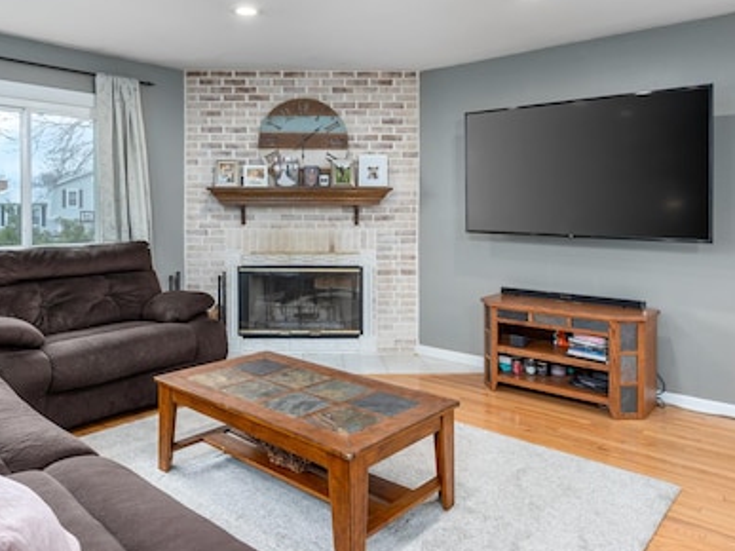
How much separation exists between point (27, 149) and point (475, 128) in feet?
10.7

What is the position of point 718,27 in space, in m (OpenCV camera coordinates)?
(2.07, -1.48, 3.65)

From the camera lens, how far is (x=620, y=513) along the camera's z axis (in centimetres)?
254

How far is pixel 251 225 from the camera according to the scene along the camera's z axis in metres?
4.98

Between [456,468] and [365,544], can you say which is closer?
[365,544]

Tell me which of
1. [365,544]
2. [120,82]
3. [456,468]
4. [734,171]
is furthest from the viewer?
[120,82]

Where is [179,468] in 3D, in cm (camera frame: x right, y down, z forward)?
(-90, 91, 277)

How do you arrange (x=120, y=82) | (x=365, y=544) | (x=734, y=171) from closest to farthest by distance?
(x=365, y=544), (x=734, y=171), (x=120, y=82)

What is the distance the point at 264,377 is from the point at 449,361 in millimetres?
2459

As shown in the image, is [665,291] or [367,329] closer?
[665,291]

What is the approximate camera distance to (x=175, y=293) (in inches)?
160

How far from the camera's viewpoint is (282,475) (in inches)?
93.8

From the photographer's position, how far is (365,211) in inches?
199

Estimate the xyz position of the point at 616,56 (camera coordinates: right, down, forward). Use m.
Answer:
(1.64, -1.47, 4.04)

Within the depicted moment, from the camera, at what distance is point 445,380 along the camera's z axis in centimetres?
441

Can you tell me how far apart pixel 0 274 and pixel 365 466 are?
280cm

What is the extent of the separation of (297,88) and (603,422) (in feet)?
11.1

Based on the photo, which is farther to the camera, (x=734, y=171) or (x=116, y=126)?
(x=116, y=126)

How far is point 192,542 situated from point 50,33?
3.62 m

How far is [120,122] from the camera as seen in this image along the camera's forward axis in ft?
14.3

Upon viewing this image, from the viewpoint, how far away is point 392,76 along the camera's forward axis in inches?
195

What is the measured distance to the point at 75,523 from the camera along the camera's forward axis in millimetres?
1418

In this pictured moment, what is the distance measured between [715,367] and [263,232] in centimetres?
334
